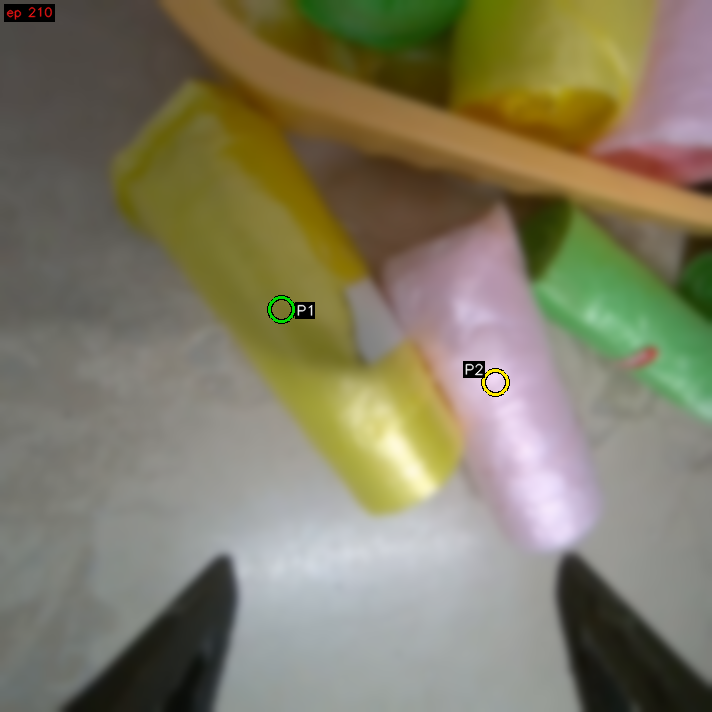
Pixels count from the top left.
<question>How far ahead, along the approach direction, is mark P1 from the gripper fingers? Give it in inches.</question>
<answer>approx. 1.8 inches</answer>
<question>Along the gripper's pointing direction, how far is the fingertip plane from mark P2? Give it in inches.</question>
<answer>approx. 2.4 inches</answer>
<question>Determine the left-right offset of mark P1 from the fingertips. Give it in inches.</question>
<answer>left: 1.3 inches</answer>
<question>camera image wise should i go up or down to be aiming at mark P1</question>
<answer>up</answer>
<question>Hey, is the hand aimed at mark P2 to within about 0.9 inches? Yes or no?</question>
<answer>no</answer>
